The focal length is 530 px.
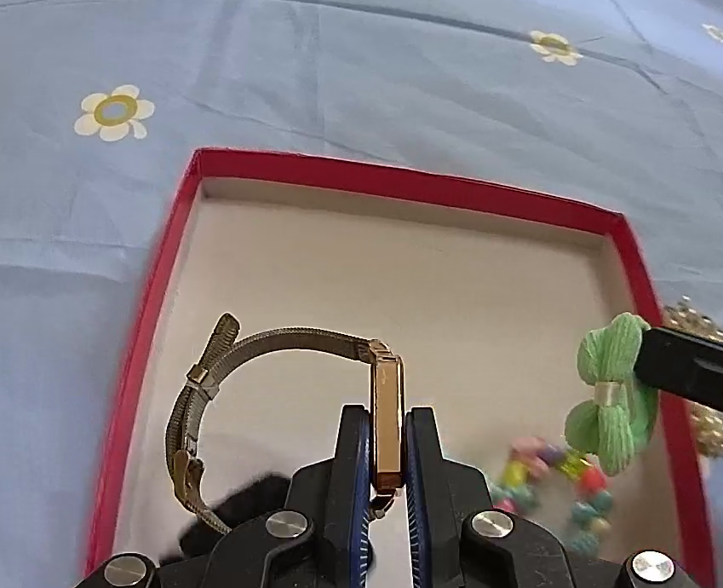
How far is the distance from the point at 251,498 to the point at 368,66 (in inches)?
10.19

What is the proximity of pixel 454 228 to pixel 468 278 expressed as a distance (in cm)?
2.8

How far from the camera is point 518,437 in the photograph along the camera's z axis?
0.648ft

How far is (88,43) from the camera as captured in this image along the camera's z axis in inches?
11.26

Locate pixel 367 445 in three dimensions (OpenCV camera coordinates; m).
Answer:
(0.001, 0.032, 0.109)

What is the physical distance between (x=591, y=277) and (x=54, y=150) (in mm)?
288

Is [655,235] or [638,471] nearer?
[638,471]

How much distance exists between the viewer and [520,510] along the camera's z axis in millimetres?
178

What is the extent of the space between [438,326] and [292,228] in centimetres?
7.8

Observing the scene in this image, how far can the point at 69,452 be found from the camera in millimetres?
165

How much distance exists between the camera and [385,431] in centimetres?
11.4

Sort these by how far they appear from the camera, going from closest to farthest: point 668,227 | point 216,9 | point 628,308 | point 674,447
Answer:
point 674,447 < point 628,308 < point 668,227 < point 216,9

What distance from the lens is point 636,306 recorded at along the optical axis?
0.741ft

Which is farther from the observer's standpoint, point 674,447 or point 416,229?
point 416,229

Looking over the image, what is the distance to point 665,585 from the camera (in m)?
0.06

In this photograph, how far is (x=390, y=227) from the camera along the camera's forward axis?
9.58 inches

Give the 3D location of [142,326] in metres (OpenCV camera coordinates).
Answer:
(-0.076, 0.011, 0.172)

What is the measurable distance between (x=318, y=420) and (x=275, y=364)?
2.8 centimetres

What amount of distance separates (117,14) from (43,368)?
0.859ft

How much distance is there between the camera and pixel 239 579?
0.219 feet

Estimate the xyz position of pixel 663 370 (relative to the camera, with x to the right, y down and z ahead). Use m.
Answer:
(0.094, 0.024, 0.145)

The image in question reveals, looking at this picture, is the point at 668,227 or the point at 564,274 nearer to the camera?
the point at 564,274

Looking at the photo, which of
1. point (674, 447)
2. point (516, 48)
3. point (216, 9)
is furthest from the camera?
point (516, 48)
